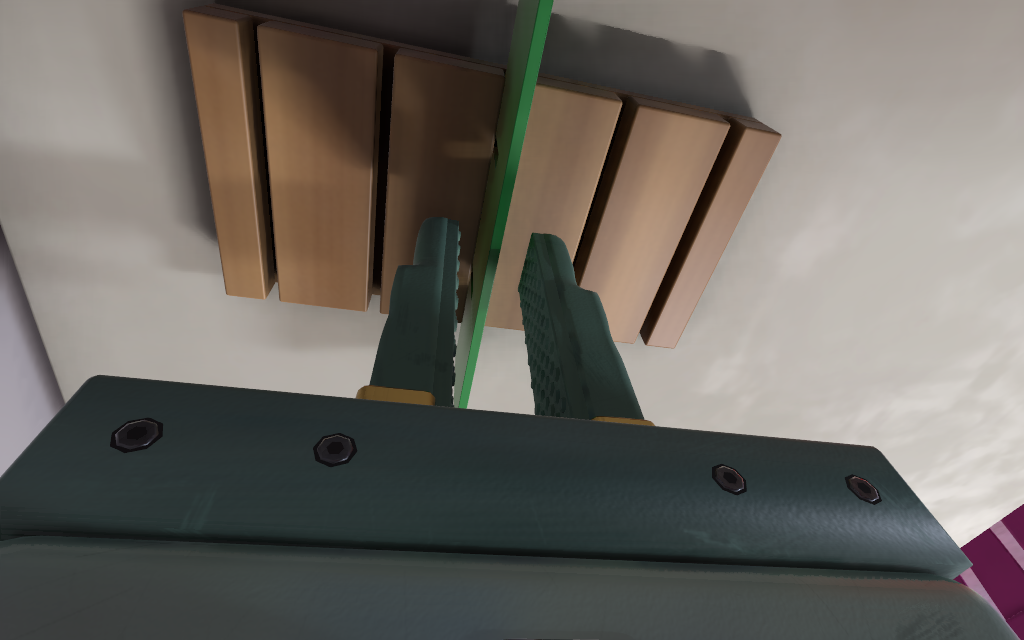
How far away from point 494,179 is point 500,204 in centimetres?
2.1

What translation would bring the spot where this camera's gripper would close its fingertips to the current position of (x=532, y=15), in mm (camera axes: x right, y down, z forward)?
(11, -48, -40)

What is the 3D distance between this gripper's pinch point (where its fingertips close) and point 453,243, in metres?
0.022

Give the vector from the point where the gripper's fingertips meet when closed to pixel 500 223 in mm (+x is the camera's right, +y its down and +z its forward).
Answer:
(4, -6, -17)

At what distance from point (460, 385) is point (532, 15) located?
11.4cm

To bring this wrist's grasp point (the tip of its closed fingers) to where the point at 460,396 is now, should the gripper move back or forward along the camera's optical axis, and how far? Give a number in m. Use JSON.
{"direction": "forward", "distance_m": 0.020}

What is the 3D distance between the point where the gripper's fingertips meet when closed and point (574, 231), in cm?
3.8

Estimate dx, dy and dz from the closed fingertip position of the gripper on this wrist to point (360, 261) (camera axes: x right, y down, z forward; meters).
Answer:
(-0.047, -0.001, 0.025)

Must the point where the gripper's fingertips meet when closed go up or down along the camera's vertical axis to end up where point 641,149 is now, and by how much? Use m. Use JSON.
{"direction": "up", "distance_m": 0.035}

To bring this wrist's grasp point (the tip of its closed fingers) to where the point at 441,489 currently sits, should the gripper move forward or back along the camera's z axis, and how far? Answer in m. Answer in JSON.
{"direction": "back", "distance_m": 0.095}

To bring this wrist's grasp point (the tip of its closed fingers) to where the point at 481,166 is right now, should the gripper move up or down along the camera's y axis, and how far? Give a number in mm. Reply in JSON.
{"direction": "up", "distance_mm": 29}

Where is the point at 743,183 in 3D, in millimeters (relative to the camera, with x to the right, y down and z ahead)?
(78, -46, 168)

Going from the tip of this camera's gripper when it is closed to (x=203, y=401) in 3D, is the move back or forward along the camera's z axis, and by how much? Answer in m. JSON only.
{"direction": "back", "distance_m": 0.092}

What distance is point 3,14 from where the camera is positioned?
0.143 metres

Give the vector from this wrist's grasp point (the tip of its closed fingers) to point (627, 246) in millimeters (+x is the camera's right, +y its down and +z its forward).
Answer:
(48, -7, 28)

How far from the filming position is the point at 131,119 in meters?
0.162

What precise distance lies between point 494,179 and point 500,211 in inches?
0.83

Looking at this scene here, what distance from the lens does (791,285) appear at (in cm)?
22.0

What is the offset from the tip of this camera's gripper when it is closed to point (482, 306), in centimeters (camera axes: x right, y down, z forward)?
(-0.2, 1.6, -0.2)

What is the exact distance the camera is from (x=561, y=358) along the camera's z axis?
0.102m
